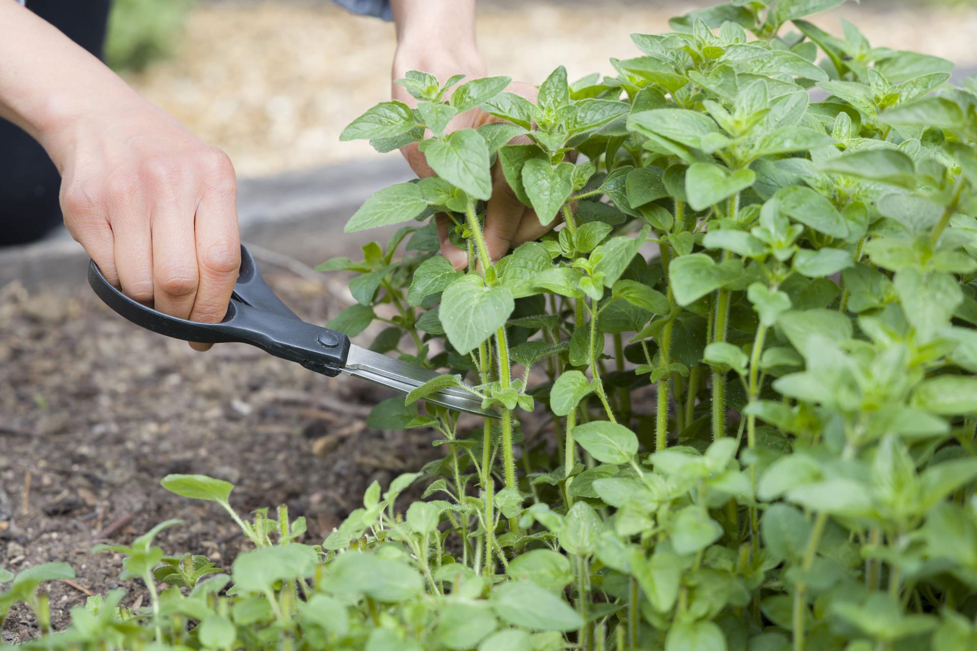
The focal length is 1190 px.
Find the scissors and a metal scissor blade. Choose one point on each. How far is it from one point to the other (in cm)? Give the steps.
Scissors: pixel (284, 337), depth ~ 55.0 cm
Metal scissor blade: pixel (408, 379), depth ~ 56.2 cm
Difference across the image ~ 6.0 cm
Depth difference = 56.2 - 55.0 = 1.2 cm
Distance = sqrt(difference across the image**2 + depth difference**2) = sqrt(6.0**2 + 1.2**2) = 6.1 cm
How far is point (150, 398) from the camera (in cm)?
83.8
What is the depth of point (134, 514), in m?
0.677
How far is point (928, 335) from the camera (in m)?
0.415
